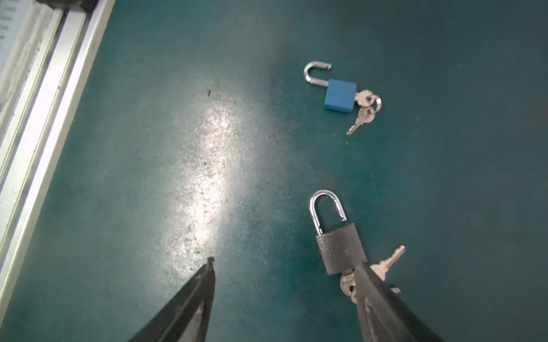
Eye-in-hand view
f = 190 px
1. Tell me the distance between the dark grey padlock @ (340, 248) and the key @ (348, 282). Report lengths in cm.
2.6 centimeters.
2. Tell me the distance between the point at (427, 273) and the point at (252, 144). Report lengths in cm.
17.3 centimeters.
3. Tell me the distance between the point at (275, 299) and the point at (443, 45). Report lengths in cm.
25.7 centimeters.
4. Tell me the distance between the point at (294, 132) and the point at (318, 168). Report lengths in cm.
3.7 centimeters.
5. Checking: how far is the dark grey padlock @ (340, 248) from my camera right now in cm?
14.8 centimeters.
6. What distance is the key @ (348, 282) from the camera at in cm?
14.9 centimeters.
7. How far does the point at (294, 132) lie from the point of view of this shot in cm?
17.5 centimeters.
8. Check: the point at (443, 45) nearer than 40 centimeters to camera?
Yes.
